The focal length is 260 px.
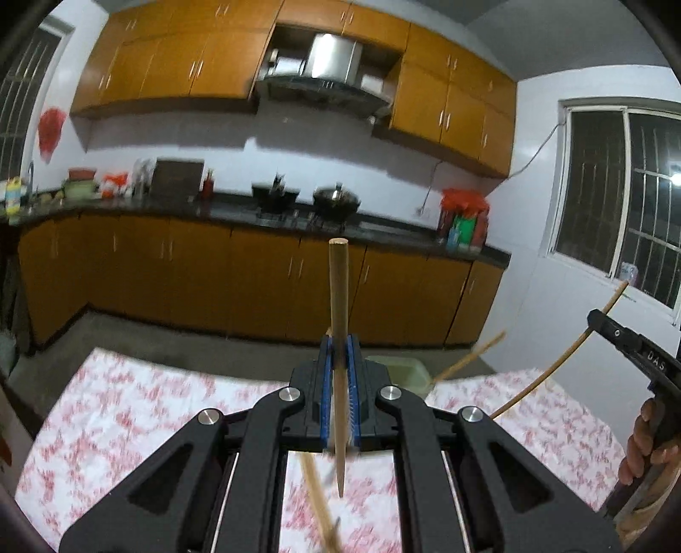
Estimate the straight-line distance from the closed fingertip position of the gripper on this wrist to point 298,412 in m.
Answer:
0.061

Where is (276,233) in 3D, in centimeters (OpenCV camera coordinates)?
(-33.6, -22.9, 136.3)

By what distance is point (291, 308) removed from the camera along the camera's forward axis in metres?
1.527

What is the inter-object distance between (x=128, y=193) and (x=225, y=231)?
109.0 centimetres

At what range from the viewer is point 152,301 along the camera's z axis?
1.326m

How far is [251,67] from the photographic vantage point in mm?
1158

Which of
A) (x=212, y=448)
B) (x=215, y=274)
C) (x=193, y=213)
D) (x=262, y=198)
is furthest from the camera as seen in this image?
(x=262, y=198)

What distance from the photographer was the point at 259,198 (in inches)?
59.07

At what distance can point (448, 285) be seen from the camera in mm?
1696

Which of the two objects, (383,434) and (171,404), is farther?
(171,404)

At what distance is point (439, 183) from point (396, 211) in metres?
0.475

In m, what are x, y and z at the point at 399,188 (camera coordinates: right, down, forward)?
(0.473, -0.704, 1.984)

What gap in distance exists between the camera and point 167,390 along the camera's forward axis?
348 millimetres

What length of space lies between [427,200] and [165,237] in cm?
194.6

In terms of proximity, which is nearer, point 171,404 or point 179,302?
point 171,404

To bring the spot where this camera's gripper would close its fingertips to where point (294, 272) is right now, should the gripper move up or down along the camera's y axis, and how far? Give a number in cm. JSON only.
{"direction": "up", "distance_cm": 5.4}

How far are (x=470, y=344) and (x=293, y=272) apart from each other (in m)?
1.606

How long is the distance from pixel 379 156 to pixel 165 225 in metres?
1.577

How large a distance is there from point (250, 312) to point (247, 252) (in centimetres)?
36.9

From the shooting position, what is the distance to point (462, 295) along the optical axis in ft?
5.749

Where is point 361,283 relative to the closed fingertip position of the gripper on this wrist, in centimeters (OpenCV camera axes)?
(13.2, 0.6, 143.1)

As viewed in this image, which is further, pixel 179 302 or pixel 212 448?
pixel 179 302

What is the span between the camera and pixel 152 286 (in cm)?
129.7

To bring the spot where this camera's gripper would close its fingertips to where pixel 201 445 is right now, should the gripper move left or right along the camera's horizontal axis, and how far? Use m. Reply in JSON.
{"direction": "left", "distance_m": 0.036}

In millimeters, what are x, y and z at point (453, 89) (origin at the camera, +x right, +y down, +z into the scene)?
(834, -1369, 1426)

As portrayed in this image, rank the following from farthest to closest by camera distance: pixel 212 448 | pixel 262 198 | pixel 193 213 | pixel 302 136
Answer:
1. pixel 302 136
2. pixel 262 198
3. pixel 193 213
4. pixel 212 448

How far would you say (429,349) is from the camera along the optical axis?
1.900 meters
